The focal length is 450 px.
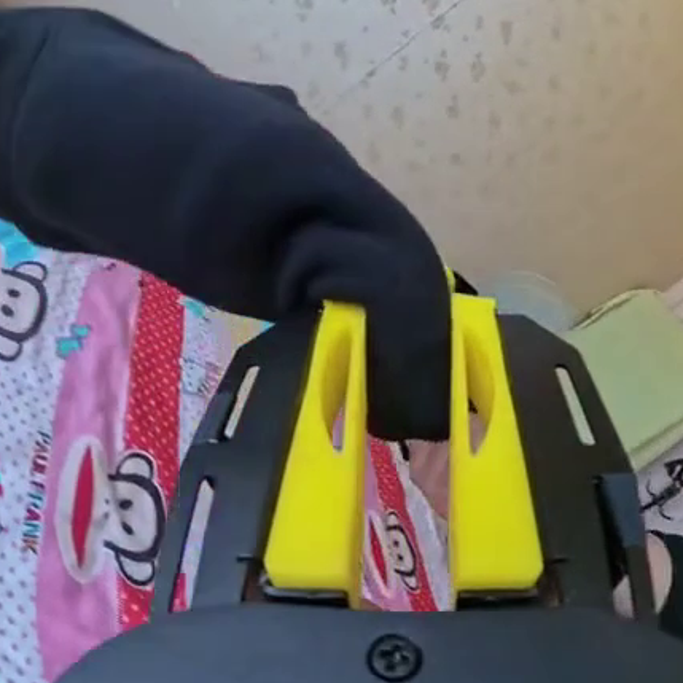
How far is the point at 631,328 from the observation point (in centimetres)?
253.4

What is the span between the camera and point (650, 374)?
93.38 inches

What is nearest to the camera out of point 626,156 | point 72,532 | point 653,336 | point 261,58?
point 72,532

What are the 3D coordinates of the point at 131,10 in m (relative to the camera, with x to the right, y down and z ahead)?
(-0.674, -0.959, 1.053)

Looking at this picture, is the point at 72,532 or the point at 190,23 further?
the point at 190,23

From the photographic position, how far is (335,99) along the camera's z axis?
4.653ft

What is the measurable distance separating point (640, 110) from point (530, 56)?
69.2cm

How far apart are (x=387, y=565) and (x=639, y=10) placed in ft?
6.923

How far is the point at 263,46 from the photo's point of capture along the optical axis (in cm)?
123.5

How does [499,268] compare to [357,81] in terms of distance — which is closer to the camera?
[357,81]

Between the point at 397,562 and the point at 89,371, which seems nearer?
the point at 89,371

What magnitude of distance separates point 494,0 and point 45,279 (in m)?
1.540

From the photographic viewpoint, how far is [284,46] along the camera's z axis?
124.7 cm

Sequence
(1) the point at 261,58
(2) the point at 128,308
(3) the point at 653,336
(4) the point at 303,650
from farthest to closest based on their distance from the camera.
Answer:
(3) the point at 653,336
(1) the point at 261,58
(2) the point at 128,308
(4) the point at 303,650

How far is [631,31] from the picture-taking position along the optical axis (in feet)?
4.178

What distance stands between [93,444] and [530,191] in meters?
1.943

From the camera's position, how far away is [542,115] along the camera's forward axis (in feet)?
5.125

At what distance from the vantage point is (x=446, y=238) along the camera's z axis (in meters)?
1.959

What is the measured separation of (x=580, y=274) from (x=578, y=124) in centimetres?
103.4

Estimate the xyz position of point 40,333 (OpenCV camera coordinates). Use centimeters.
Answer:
(-50.2, -0.5, 66.5)

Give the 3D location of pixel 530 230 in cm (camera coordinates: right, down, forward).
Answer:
(93.2, -54.8, 204.6)

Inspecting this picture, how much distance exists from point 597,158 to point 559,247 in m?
0.549

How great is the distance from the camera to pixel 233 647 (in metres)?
0.052
